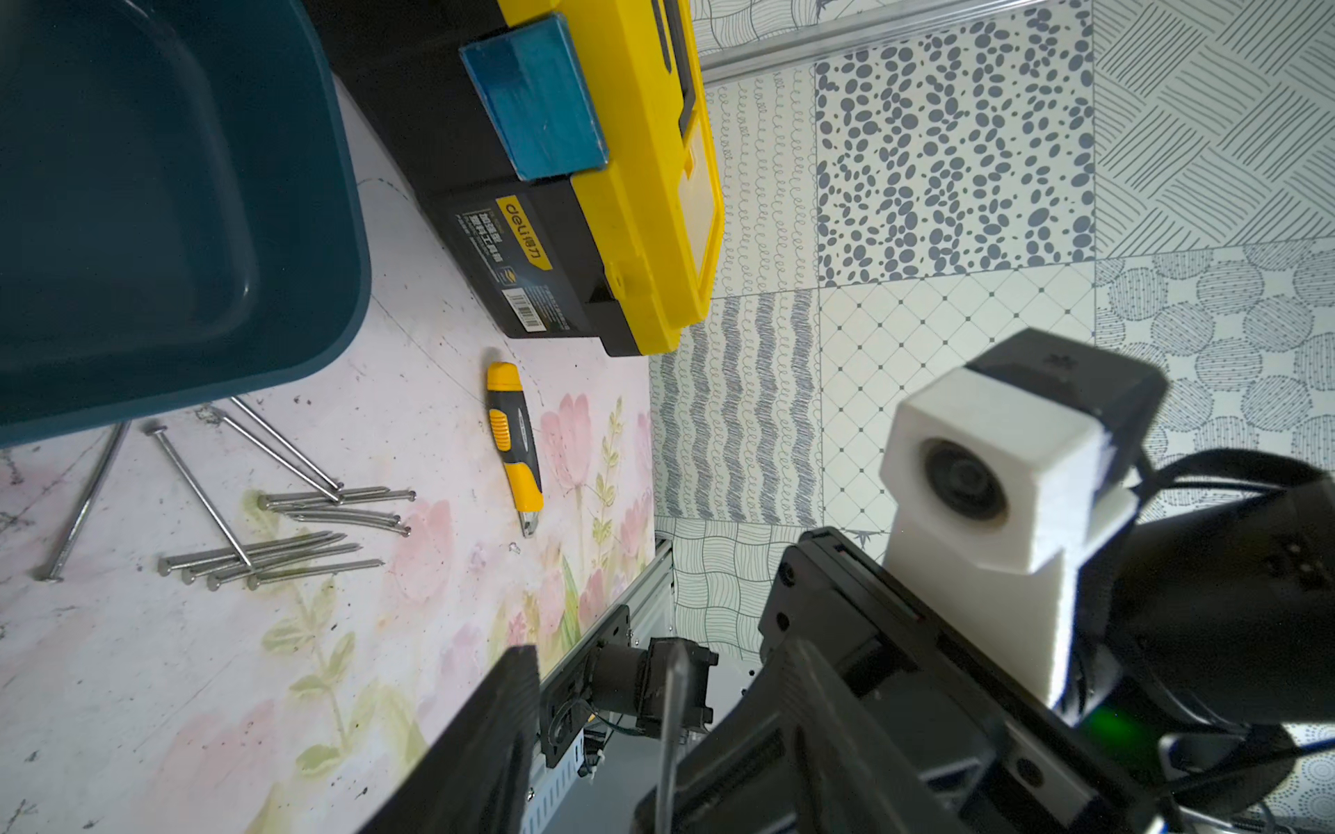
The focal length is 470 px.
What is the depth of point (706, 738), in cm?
11.5
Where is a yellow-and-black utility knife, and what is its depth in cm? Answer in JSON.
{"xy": [507, 409], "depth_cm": 38.6}
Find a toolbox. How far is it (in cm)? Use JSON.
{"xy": [530, 105], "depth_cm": 23.8}
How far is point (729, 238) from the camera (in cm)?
77.3
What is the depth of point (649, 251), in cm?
30.3
